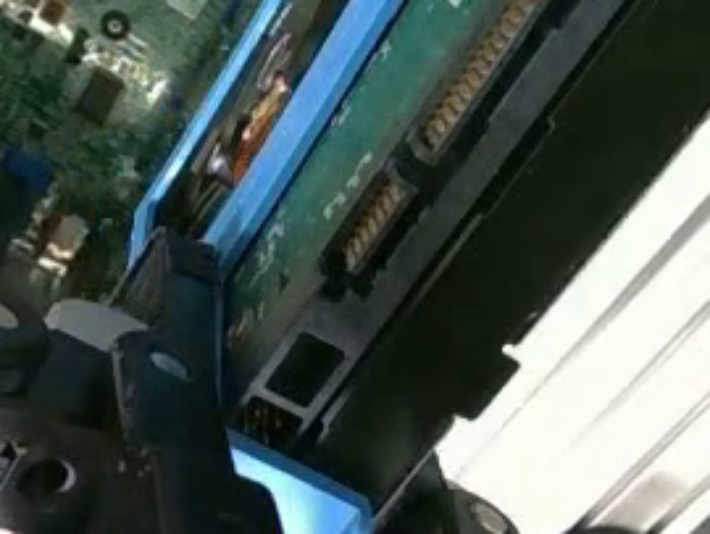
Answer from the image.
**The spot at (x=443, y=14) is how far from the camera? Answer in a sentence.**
Its depth is about 127 mm.

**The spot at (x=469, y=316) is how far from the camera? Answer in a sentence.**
Its depth is about 122 mm.

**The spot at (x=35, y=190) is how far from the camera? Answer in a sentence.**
Its depth is about 441 mm.

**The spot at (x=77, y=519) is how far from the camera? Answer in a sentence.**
Its depth is about 105 mm.

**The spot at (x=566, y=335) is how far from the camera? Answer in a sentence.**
Its depth is about 540 mm.

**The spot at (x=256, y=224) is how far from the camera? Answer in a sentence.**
Its depth is about 152 mm.

